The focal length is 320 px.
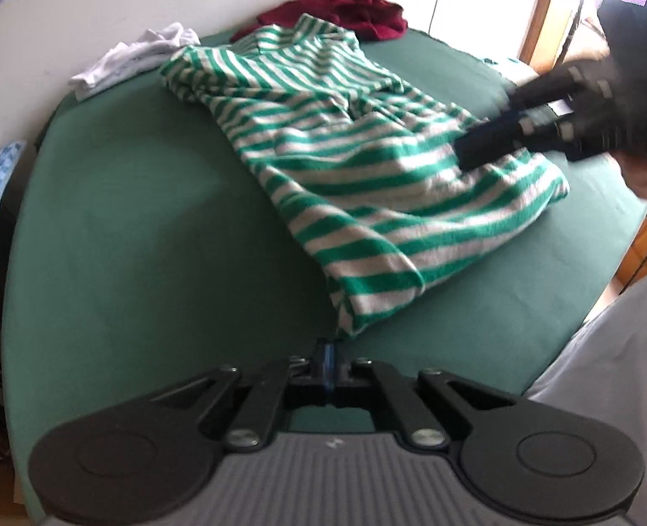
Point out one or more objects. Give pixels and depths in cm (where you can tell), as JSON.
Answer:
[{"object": "grey sleeve", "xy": [614, 368]}, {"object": "green tabletop", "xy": [137, 241], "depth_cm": 21.0}]

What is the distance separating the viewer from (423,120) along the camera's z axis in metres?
0.281

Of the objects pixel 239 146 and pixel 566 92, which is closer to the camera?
pixel 566 92

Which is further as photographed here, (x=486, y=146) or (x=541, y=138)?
(x=486, y=146)

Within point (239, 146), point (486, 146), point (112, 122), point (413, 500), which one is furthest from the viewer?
point (112, 122)

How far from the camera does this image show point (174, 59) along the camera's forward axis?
29.4cm

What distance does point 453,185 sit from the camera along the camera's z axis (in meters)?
0.203

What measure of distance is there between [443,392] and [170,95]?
0.453 meters

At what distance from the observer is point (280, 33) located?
0.406 meters

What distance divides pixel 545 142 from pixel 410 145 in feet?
0.319

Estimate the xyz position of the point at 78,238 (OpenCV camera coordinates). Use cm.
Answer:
(-21.3, -2.2, 21.1)

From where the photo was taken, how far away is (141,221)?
0.221 metres

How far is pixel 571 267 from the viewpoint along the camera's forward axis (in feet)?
0.662

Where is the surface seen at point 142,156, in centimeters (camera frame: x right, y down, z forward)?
(-18.6, -10.9, 27.1)

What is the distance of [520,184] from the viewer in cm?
20.7

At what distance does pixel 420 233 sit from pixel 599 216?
254 millimetres

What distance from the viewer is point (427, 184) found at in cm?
19.9

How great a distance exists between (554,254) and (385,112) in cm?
20.7
